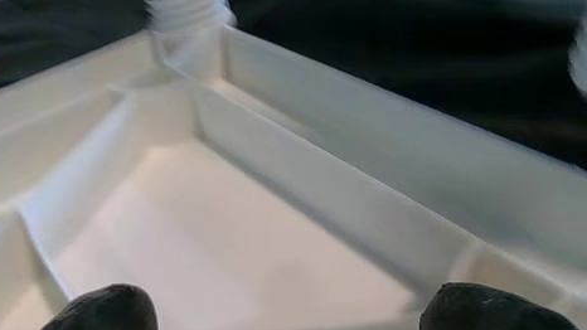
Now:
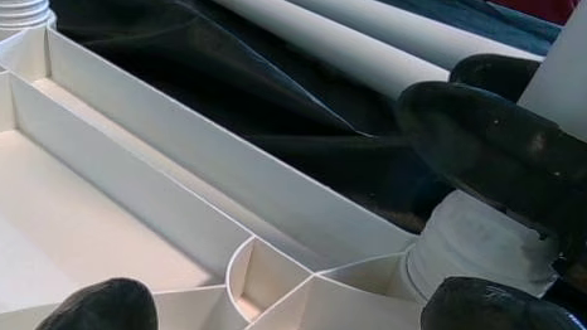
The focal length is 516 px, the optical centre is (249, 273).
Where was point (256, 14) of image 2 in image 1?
out of view
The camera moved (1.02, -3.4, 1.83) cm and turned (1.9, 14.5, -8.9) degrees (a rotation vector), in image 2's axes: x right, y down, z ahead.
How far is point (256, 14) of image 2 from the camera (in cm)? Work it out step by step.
In image 1: out of view, so can't triangulate
Depth ≈ 42.0 cm
